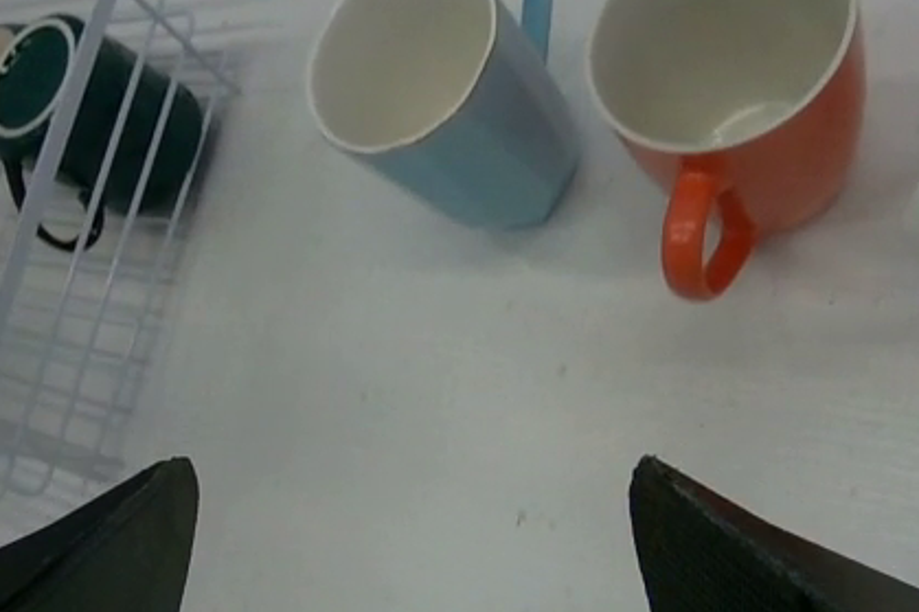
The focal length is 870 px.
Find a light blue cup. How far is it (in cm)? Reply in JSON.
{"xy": [430, 86], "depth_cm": 35.9}
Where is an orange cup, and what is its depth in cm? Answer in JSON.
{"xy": [729, 77], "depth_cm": 32.8}
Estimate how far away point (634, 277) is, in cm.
36.1
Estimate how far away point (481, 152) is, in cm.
31.6
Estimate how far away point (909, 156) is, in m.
0.317
